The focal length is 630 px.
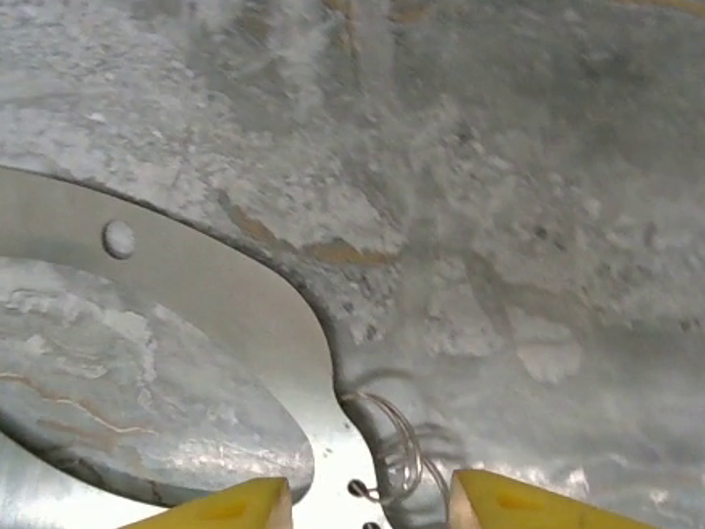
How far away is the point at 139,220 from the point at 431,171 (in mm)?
65

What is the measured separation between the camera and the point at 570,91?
0.358 feet

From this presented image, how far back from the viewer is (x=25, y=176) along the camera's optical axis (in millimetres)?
145

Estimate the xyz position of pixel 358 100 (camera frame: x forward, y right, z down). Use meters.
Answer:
(0.120, 0.001, -0.031)

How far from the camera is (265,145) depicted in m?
0.127

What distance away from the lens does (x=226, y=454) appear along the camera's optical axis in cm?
14.5

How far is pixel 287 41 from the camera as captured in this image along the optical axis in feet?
0.399

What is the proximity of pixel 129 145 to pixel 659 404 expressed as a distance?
0.389ft

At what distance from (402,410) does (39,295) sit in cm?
9.0

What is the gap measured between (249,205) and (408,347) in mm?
44

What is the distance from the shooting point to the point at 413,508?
0.440ft

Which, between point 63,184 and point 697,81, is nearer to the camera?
point 697,81

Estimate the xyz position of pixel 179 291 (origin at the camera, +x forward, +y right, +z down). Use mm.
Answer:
(139, -38, 6)

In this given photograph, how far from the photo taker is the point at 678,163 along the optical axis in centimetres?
10.7

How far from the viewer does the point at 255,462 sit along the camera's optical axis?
0.470 ft

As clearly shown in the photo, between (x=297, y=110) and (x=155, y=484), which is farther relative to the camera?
(x=155, y=484)

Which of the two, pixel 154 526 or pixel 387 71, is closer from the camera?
pixel 154 526
